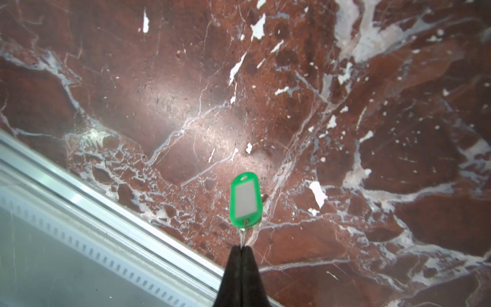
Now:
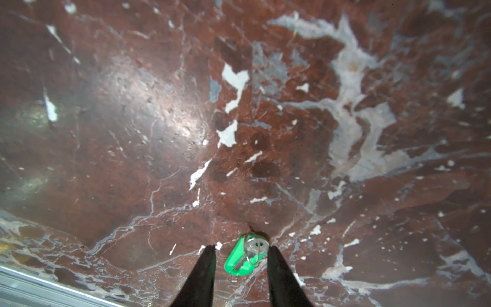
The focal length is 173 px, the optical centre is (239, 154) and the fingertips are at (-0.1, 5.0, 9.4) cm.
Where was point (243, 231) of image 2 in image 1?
[269, 128]
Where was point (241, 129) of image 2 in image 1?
[268, 21]
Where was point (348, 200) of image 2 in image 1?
[357, 83]
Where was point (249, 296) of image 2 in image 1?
[275, 217]
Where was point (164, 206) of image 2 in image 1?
[209, 104]
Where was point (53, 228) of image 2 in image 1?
[126, 137]
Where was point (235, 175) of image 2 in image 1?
[263, 66]
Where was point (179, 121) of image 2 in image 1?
[226, 20]
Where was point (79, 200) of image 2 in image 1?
[149, 105]
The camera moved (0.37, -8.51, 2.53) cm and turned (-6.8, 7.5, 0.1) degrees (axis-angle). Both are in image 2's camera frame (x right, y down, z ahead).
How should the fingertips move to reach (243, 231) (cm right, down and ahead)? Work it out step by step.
Match in image 1: (269, 128)
Lens distortion: small
Without the rotation = (269, 128) rotated by (6.8, -7.5, -0.1) degrees = (246, 107)
Disparity in y = 107 - 231 = -124 px
Pixels from centre = 107 - 154 = -47 px
Depth = (focal length * move down - pixels from centre * move ahead) / disparity = (173 * (-8.51) - (-47) * 2.53) / (-124) = (-1472.23 - (-118.91)) / (-124) = -1353.32 / (-124) = 10.9 cm
Right of the camera ~ 0.3 cm
Down from the camera ~ 4.5 cm
From the fingertips = (right, down, depth) - fingertips = (0.3, 4.5, 10.9) - (-0.1, 5.0, 9.4) = (0.4, -0.5, 1.5) cm
Would the fingertips close on that exact spot? no
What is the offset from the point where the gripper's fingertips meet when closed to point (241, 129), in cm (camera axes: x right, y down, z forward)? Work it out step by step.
Match in image 1: (268, 21)
Lens distortion: small, but non-square pixels can throw off triangulation
Estimated depth ~ 8.1 cm
Right of the camera = (x - centre x) * depth / focal length = (241 - 239) * 8.1 / 173 = 0.1 cm
Down from the camera = (y - centre y) * depth / focal length = (129 - 154) * 8.1 / 173 = -1.2 cm
From the fingertips = (right, down, depth) - fingertips = (0.1, -1.2, 8.1) - (-0.1, 5.0, 9.4) = (0.2, -6.2, -1.3) cm
Would the fingertips close on that exact spot? no
